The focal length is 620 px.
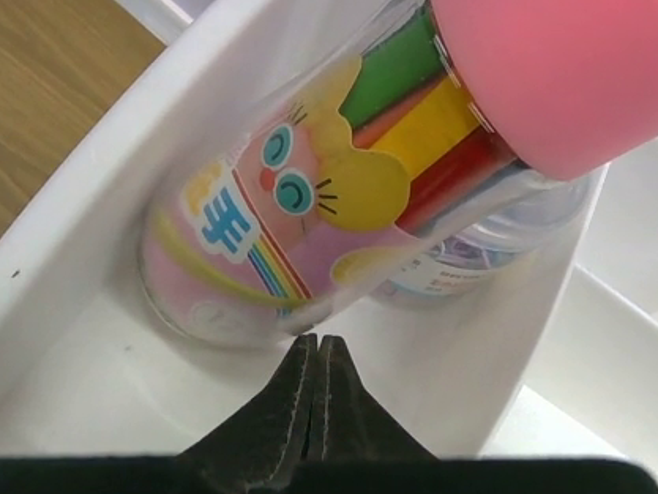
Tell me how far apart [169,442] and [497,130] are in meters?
0.110

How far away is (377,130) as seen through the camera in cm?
10.2

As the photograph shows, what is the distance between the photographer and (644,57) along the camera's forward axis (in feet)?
0.257

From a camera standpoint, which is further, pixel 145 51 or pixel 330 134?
pixel 145 51

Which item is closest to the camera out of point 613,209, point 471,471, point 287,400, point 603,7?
point 471,471

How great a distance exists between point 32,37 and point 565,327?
1.307ft

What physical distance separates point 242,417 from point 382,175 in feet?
0.150

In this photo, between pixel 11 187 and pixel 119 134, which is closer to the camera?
pixel 119 134

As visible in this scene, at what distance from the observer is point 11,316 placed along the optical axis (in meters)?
0.113

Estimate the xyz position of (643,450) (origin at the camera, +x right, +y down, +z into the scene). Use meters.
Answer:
(0.100, 0.065, 0.191)

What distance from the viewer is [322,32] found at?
18.8 cm

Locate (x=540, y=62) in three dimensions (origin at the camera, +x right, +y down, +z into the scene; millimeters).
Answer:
(29, -25, 83)

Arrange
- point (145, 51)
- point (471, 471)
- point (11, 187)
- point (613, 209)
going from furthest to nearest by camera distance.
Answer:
point (145, 51)
point (11, 187)
point (613, 209)
point (471, 471)

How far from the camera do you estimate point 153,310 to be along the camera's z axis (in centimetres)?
15.3

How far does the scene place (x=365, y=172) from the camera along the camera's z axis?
106 mm

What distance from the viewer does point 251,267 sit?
12.4 centimetres

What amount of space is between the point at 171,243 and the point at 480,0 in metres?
0.078

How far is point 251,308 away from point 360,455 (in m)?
0.058

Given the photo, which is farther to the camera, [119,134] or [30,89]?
[30,89]

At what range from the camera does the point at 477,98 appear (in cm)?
9.0

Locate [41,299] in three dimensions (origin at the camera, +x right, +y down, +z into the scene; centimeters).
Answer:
(-5.6, 1.0, 12.1)

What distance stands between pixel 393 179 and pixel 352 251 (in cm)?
1.8

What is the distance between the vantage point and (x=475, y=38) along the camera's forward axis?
87 mm
